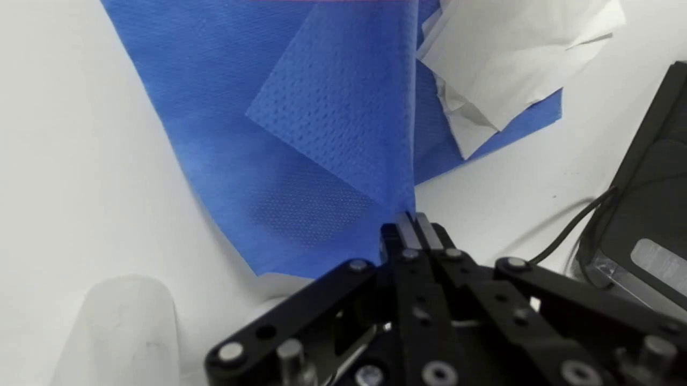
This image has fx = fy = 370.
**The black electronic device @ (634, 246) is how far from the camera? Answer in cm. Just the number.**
50.5

